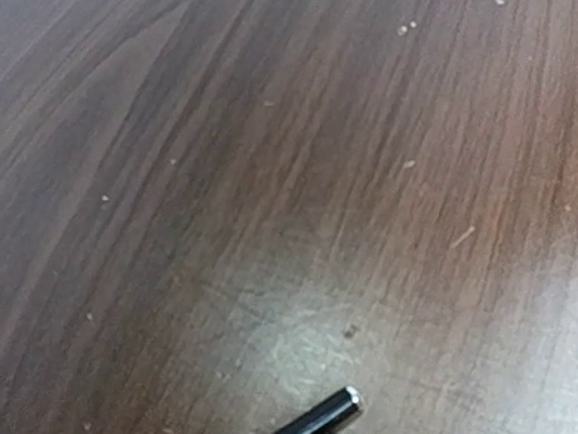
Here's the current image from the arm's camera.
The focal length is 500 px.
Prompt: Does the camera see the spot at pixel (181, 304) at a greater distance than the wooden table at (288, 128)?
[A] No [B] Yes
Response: [A] No

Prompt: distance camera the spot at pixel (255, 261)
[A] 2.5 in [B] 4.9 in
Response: [B] 4.9 in

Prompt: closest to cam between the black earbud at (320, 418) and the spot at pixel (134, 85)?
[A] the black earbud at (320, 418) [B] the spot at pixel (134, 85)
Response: [A] the black earbud at (320, 418)

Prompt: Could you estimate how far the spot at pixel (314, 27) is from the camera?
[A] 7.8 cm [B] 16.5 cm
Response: [B] 16.5 cm

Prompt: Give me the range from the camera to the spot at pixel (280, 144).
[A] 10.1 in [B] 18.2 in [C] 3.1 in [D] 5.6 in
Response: [D] 5.6 in

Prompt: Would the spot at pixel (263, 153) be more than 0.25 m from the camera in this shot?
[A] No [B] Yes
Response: [A] No

